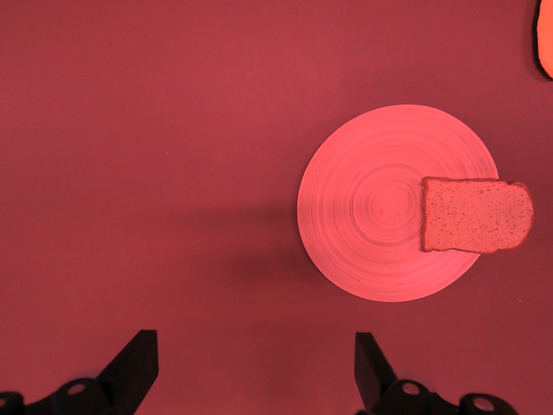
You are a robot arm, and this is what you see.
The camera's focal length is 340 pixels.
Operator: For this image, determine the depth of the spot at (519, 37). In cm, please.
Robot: 47.6 cm
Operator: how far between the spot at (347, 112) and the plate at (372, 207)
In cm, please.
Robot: 15.2 cm
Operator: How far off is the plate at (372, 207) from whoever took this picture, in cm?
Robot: 52.7 cm
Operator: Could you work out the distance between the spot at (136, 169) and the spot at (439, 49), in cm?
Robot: 49.0 cm
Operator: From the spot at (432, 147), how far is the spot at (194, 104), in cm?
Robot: 35.9 cm
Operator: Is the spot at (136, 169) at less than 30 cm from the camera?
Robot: No
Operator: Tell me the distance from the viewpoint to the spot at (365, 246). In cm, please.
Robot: 53.5 cm
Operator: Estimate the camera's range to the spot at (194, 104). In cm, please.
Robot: 50.4 cm
